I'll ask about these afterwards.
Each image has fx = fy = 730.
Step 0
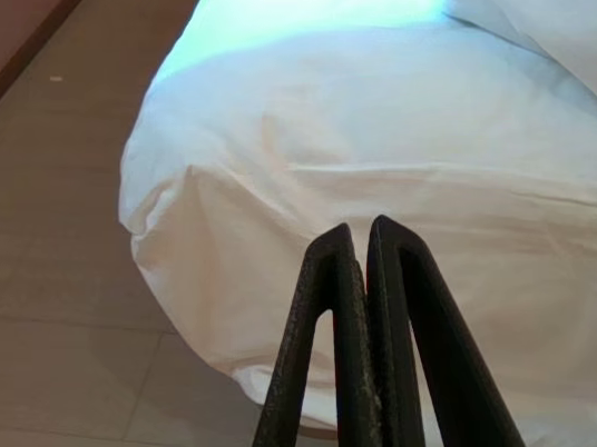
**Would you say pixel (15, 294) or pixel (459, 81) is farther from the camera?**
pixel (15, 294)

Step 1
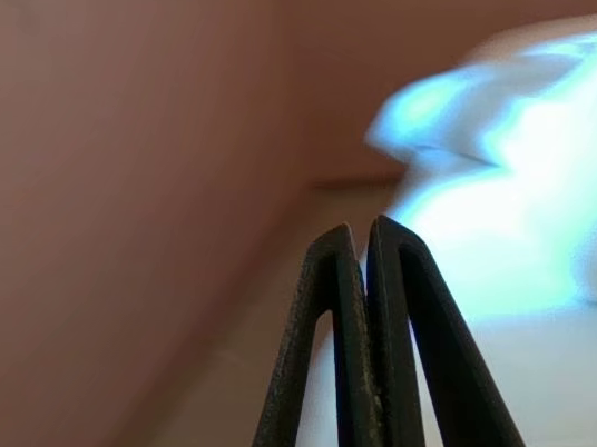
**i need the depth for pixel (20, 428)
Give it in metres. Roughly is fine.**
roughly 1.21 m

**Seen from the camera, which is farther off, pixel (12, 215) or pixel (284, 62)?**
pixel (284, 62)

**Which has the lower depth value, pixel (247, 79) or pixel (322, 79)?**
pixel (247, 79)

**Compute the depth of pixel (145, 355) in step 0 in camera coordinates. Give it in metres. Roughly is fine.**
roughly 1.05 m

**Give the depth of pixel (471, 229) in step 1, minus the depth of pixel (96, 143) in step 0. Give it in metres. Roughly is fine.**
-0.56 m

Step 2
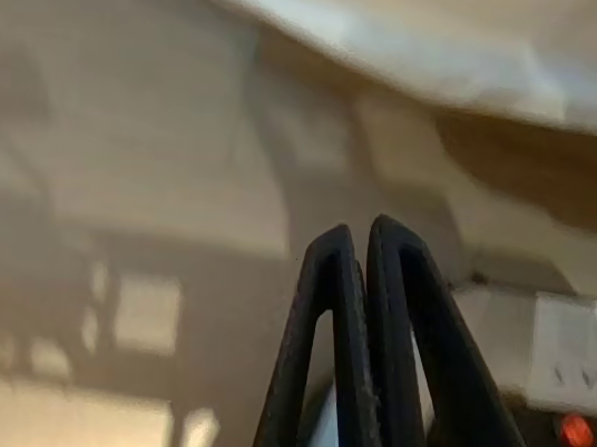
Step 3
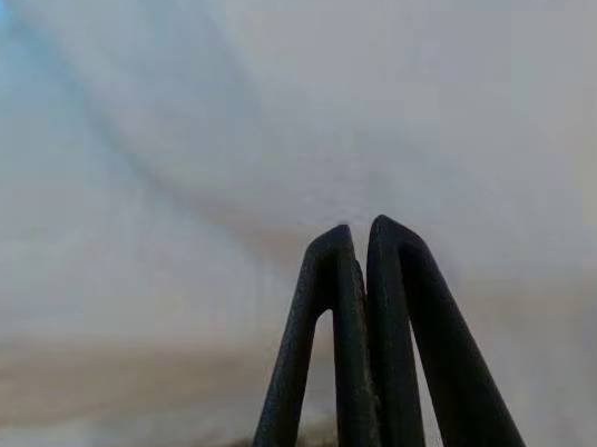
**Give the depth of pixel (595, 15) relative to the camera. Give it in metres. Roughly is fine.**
roughly 0.28 m

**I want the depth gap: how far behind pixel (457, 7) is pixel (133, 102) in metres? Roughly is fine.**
roughly 0.05 m

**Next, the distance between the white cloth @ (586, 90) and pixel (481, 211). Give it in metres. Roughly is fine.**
roughly 0.06 m

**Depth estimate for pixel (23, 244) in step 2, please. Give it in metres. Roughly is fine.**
roughly 0.85 m

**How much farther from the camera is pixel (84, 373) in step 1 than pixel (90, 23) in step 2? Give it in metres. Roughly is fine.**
0.48 m

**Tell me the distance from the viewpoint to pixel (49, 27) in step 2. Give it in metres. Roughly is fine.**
roughly 0.89 m

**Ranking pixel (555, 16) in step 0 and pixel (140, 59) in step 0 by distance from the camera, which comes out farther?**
pixel (140, 59) in step 0

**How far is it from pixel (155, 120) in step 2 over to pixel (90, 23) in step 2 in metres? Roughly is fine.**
roughly 0.14 m

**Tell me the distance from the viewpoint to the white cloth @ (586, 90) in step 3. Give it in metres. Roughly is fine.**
roughly 0.27 m

